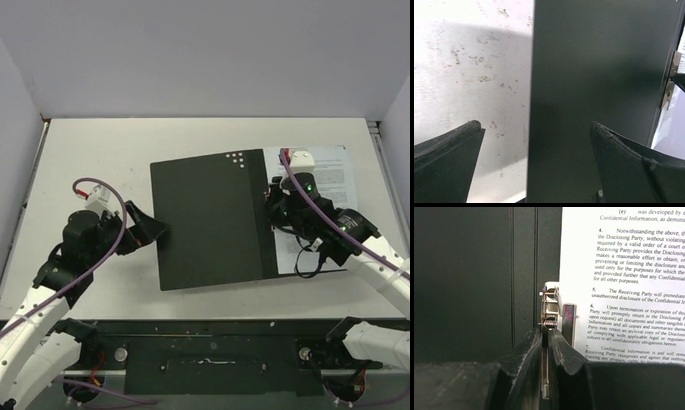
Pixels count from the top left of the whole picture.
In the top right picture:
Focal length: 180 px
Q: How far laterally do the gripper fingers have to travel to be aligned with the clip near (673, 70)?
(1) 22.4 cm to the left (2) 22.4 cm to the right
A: 2
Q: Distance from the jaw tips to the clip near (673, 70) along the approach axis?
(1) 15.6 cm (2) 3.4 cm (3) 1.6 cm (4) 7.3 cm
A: 1
